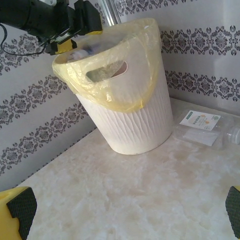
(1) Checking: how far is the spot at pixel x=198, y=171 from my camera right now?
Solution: It's roughly 0.437 m from the lens.
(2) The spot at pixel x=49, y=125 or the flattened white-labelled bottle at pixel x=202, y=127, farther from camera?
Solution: That would be the spot at pixel x=49, y=125.
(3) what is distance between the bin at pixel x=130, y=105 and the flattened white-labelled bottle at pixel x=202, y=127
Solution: Best guess: 0.188 m.
